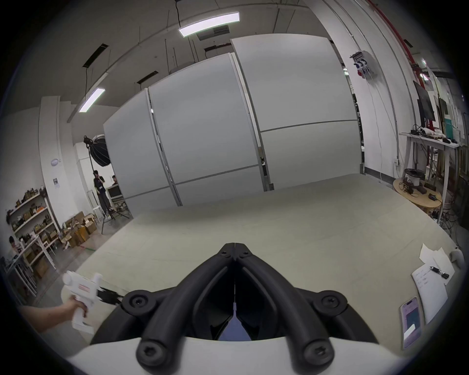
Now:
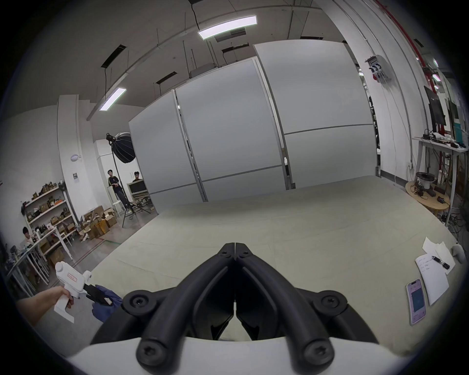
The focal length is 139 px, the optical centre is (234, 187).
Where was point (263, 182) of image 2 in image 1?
[240, 184]
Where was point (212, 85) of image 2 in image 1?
[186, 82]
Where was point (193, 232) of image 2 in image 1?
[159, 242]
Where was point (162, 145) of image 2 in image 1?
[135, 147]
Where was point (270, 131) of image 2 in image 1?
[246, 129]
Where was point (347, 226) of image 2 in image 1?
[331, 235]
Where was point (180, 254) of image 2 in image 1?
[144, 268]
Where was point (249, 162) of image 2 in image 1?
[224, 163]
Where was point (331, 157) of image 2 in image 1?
[312, 155]
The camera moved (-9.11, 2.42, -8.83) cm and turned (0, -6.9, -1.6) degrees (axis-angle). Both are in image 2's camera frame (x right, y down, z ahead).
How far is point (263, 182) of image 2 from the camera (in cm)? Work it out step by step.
Match in image 1: (240, 184)
Lens distortion: small
With the camera's turn undone = (240, 184) rotated by (0, 6.9, 1.6) degrees = (257, 184)
Parallax in x = 257 - 263 = -6 px, too small to triangulate
Depth: about 147.8 cm
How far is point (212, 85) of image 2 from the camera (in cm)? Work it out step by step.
Match in image 1: (186, 82)
Lens distortion: too large to triangulate
Depth: about 123.6 cm
